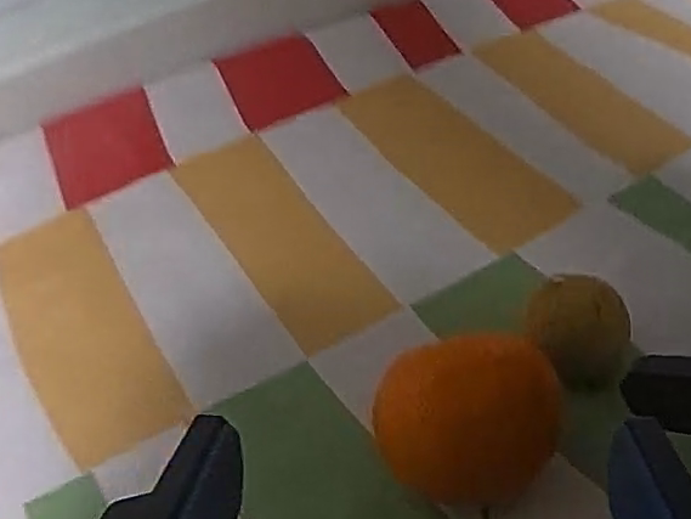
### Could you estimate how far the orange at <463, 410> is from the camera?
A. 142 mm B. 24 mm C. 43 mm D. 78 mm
A

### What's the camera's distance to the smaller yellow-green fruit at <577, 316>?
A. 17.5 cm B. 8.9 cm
A

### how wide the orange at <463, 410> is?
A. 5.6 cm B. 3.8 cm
B

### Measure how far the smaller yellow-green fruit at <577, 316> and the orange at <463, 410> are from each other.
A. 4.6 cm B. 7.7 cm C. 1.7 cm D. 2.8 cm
A

